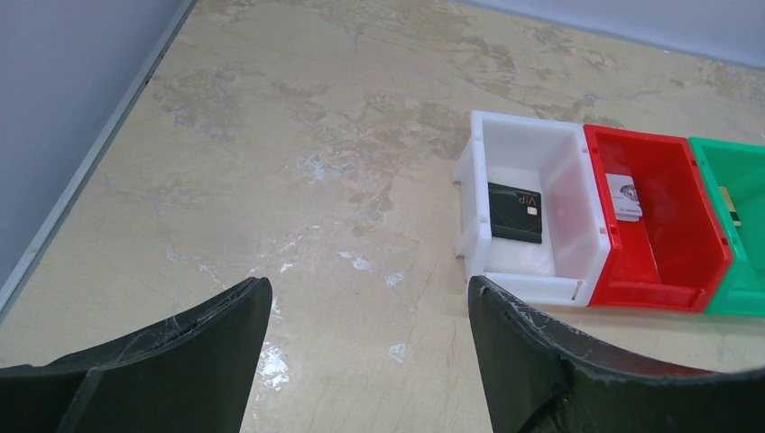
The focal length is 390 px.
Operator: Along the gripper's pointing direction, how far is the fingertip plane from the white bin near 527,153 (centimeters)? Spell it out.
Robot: twenty-six centimetres
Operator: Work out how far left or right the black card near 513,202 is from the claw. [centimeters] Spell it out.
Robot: fifteen centimetres to the right
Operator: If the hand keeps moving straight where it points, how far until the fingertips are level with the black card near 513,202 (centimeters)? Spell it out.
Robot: twenty-two centimetres
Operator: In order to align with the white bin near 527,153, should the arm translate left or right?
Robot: right
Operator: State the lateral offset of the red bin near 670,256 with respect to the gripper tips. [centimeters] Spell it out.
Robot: thirty centimetres to the right
